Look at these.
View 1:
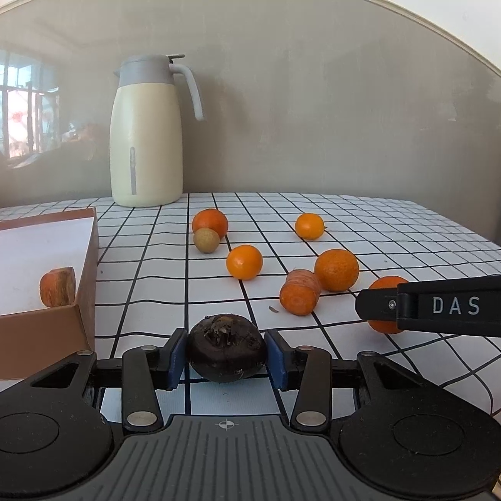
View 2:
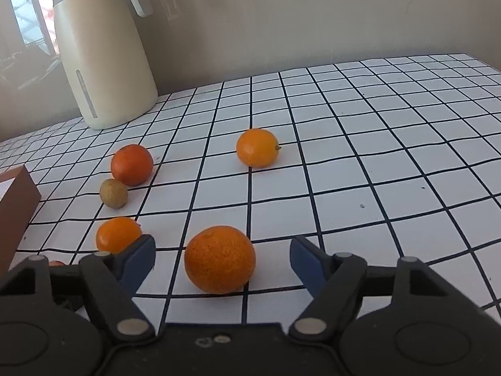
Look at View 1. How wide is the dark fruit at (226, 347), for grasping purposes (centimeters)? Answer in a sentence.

Width-wise, the dark fruit at (226, 347) comes in at 3.6 cm.

